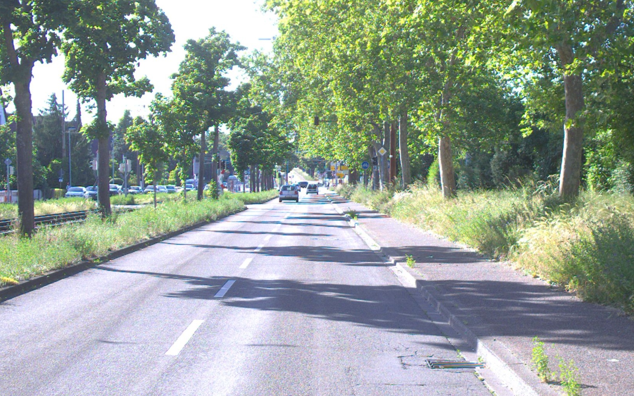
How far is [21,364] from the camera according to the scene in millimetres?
11253

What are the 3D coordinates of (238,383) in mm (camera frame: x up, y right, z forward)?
(-1406, -599, 10245)

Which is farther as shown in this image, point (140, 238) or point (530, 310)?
point (140, 238)

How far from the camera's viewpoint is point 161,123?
149ft

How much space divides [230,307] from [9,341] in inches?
154

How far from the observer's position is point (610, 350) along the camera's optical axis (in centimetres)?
1115

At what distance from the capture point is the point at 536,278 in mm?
18720

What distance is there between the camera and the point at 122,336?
43.1ft

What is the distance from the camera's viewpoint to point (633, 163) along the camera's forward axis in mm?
41177

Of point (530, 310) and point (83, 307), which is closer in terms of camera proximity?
point (530, 310)

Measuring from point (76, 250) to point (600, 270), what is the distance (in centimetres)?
1033

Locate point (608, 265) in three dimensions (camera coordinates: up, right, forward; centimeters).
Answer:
(-75, 325, 1493)

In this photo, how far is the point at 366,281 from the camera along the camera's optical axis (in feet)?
66.1

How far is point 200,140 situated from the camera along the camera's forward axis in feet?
184

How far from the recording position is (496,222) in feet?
87.9

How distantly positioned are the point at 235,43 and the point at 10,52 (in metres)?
41.0

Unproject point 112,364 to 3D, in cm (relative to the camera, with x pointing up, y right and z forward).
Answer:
(-139, -172, 1128)

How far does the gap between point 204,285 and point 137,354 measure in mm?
7275

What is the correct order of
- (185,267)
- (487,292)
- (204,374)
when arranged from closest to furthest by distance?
1. (204,374)
2. (487,292)
3. (185,267)

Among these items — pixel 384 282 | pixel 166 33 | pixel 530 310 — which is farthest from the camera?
pixel 166 33

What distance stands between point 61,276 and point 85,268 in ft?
6.59

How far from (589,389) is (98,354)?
16.4 ft

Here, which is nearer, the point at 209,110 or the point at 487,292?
the point at 487,292
